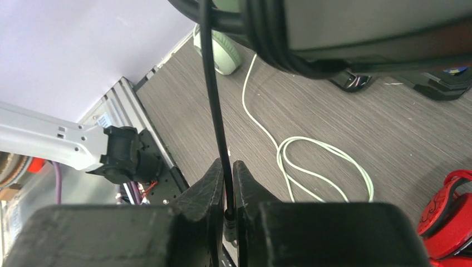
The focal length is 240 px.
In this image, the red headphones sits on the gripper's right.
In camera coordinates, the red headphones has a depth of 238mm.
